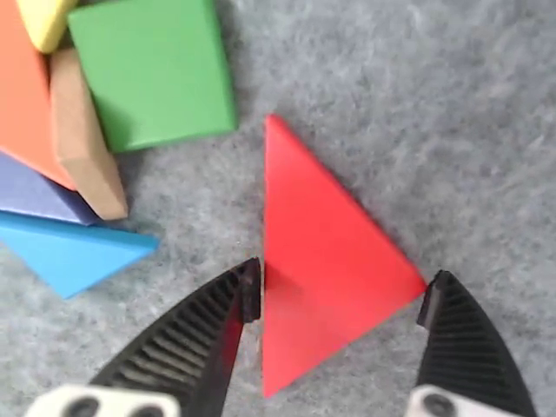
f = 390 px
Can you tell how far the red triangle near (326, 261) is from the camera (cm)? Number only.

11.7

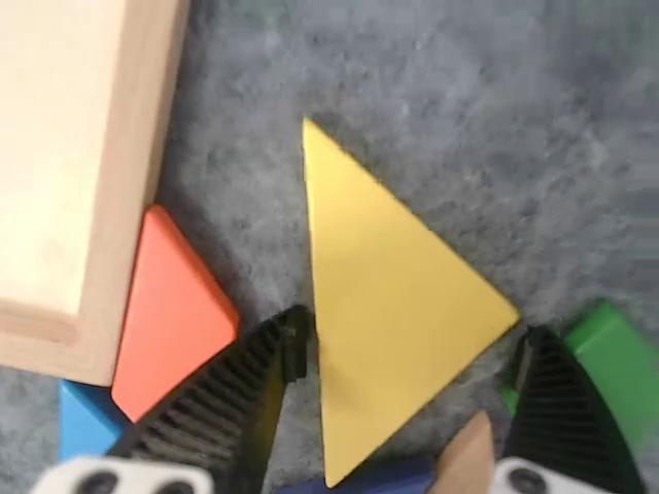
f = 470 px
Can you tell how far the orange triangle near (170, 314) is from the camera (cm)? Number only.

11.3

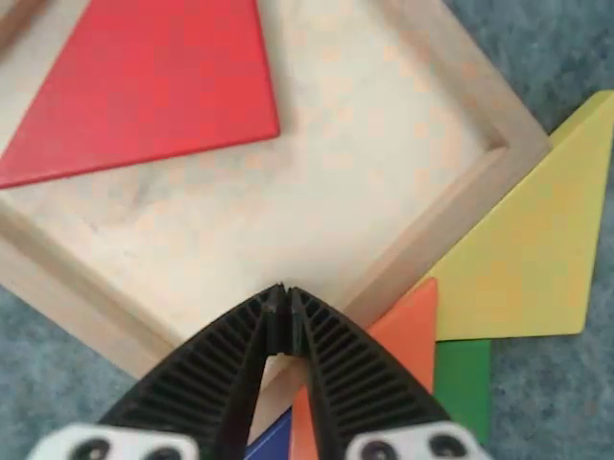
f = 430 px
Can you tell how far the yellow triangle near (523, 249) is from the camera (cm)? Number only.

12.6

